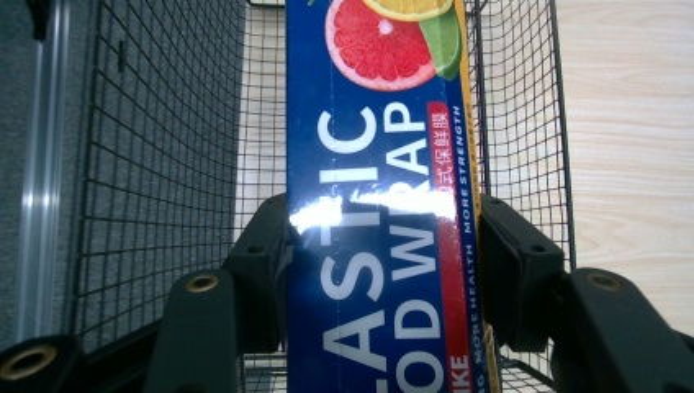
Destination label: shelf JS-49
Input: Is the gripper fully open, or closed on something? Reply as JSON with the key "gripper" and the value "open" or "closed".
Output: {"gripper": "closed"}
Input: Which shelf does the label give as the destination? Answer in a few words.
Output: Shelf JS-49
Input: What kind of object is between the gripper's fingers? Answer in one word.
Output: Box
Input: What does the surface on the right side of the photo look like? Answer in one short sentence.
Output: It is a pale surface with a wood-grain look.
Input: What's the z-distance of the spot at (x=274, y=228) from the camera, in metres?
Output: about 0.077 m
